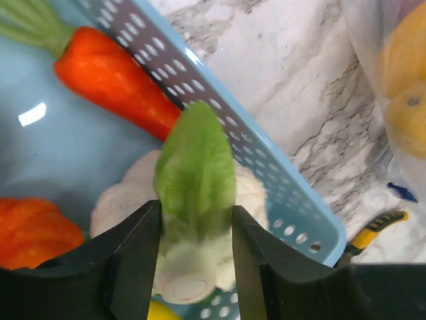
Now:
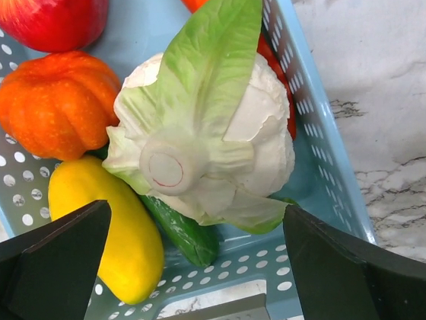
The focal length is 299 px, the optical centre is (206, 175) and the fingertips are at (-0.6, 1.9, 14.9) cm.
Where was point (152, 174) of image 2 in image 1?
[177, 297]
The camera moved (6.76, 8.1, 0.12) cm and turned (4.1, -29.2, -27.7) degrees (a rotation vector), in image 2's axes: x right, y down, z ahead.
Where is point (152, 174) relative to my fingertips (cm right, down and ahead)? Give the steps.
Same point in image 1: (177, 297)
Lens distortion: small
Corrected for the turn = (177, 297) rotated by (-4.1, 29.2, 27.7) degrees = (266, 335)
Shift in y = 335 - 174 = 161 px
Pixels from centre = 335 - 175 = 160 px
Depth = (focal length · move down - pixels from centre · move ahead) / shift = (299 · 8.1 - 160 · 0.12) / 161 = (2421.9 - 19.2) / 161 = 2402.7 / 161 = 14.9 cm
Right of the camera = (x - centre x) · depth / focal length = (152 - 206) · 14.9 / 299 = -2.7 cm
Down from the camera = (y - centre y) · depth / focal length = (174 - 175) · 14.9 / 299 = 0.0 cm
Offset = (right, down, depth) - fingertips = (-2.7, 0.0, 14.9) - (-0.6, 1.9, 14.9) = (-2.1, -1.9, 0.0) cm
Between the fingers? maybe
